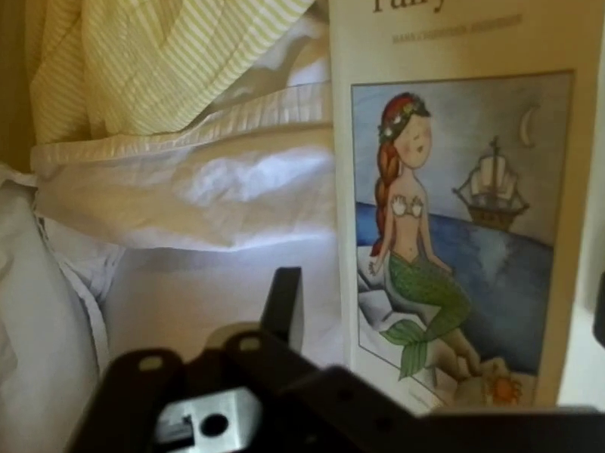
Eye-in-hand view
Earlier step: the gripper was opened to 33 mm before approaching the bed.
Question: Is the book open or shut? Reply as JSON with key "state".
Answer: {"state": "shut"}

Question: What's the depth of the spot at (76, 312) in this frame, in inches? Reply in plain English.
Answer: Estimated at 25.5 in.

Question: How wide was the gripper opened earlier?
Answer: The gripper was opened to 33 mm.

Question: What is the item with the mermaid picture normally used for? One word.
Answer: Reading

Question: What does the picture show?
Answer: A black gripper is over white and yellow striped fabric, next to a book with a mermaid and a sailing ship on its cover.

